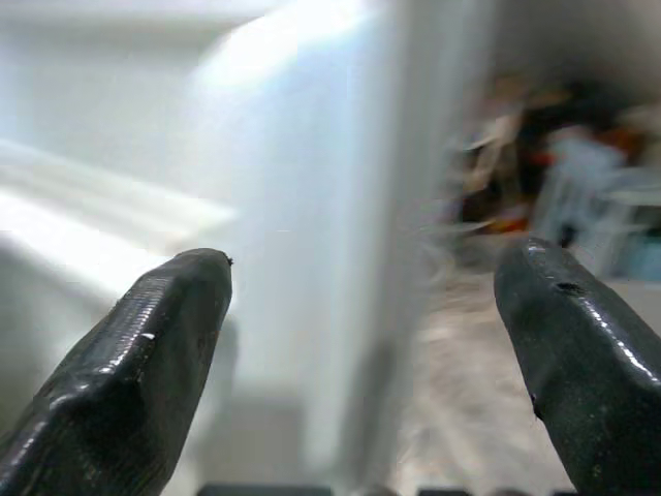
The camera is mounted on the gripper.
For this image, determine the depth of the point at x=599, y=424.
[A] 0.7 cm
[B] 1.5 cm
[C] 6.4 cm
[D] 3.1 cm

[C]

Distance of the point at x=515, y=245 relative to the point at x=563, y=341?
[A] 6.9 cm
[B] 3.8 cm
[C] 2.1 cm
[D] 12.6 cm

[C]

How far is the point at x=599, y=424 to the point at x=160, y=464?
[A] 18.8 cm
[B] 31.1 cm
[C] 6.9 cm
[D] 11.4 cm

[C]

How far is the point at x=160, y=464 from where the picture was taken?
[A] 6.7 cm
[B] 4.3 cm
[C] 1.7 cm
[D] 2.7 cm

[A]

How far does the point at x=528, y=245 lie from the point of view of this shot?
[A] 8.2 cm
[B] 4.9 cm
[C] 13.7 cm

[A]

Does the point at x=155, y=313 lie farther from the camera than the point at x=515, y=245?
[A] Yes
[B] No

[B]

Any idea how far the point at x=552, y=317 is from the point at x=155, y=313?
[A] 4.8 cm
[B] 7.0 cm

[B]

